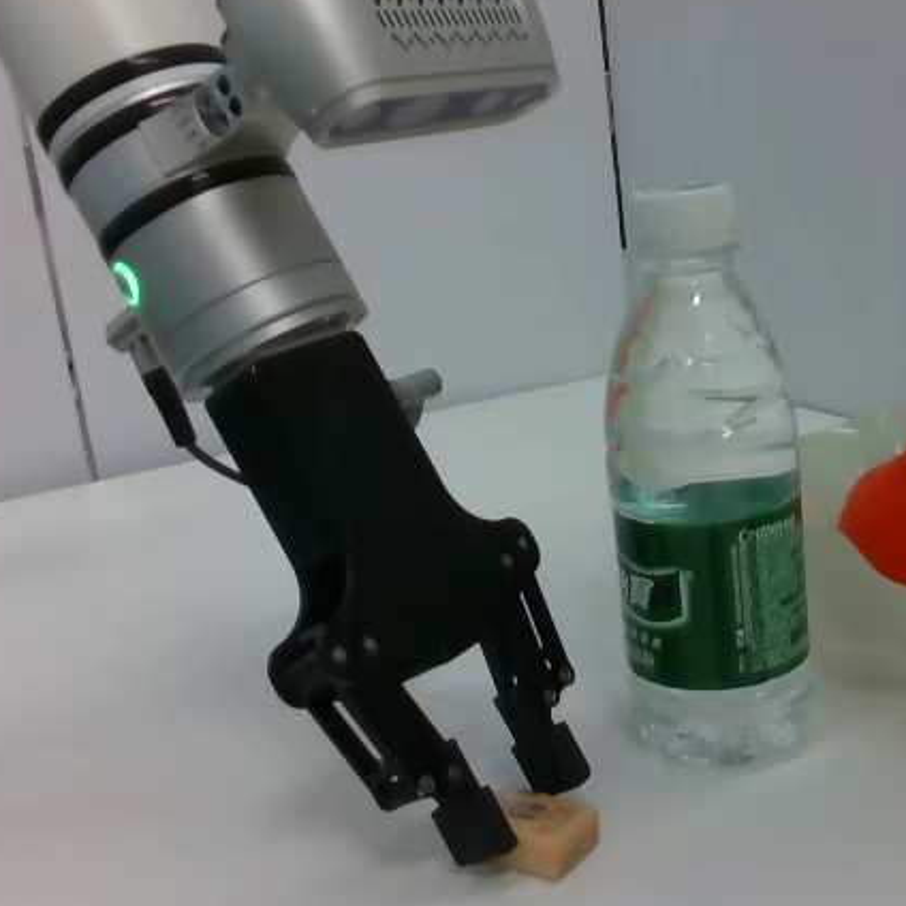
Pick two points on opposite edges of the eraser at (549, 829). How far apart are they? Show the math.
Actual span ≈ 2.4 cm
Edge pixels: (548, 879), (550, 795)
Span in pixels = √((550 - 548)² + (879 - 795)²) = 84 px
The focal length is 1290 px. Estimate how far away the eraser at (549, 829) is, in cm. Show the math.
Distance = focal length × actual span / span in pixels = 1290 × 2.4 / 84 = 36.9 cm
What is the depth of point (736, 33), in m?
0.85
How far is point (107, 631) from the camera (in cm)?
57.8
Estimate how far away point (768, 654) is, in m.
0.40
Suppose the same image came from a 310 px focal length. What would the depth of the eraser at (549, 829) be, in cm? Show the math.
Distance = focal length × actual span / span in pixels = 310 × 2.4 / 84 = 8.9 cm
